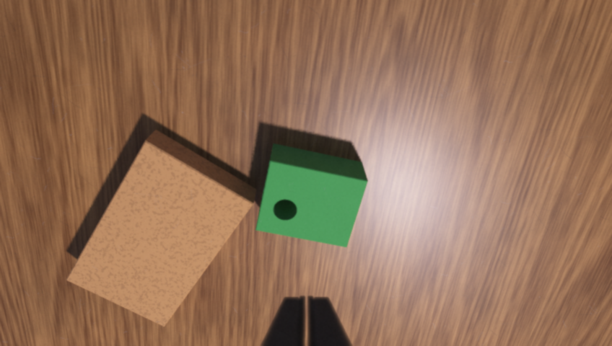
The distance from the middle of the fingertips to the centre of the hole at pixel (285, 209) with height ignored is 5.6 cm.
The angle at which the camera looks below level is 65°.
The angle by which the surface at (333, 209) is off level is 0°.
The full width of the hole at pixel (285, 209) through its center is 1.5 cm.
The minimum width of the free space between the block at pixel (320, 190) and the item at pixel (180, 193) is 0.5 cm.
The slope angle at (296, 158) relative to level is 90°.
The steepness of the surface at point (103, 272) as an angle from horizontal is 0°.
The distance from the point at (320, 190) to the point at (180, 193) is 9.1 cm.
